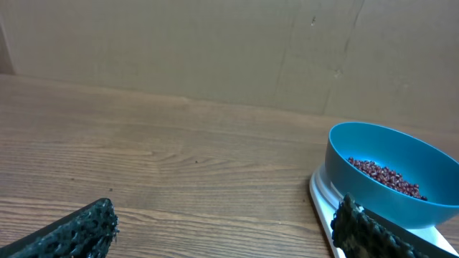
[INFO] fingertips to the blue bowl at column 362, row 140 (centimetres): 34
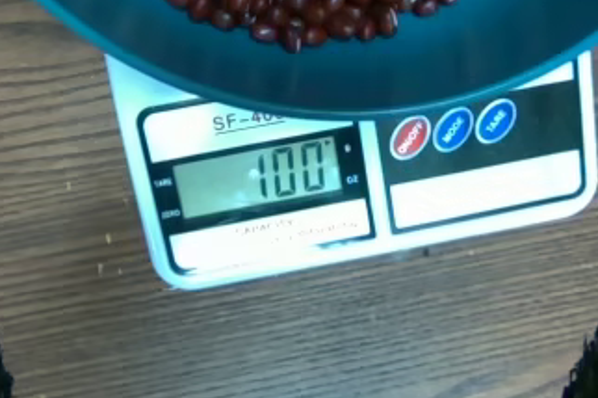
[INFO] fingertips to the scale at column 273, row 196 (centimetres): 10
